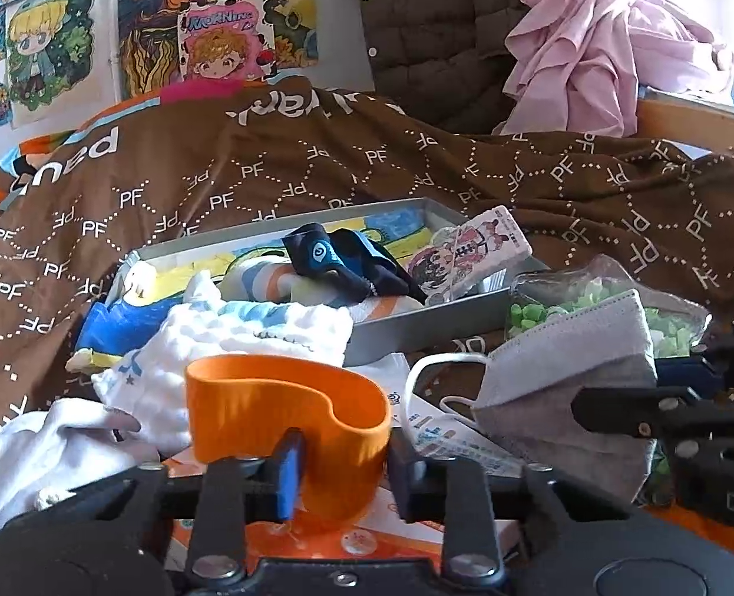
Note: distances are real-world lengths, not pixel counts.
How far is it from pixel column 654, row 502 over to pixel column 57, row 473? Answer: About 27.4cm
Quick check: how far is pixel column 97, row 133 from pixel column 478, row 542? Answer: About 78.0cm
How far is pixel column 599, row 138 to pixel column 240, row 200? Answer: About 46.5cm
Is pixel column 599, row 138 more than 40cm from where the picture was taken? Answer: Yes
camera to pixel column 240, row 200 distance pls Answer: About 54.5cm
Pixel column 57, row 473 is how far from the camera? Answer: About 13.4cm
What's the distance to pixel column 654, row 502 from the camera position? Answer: About 16.8cm
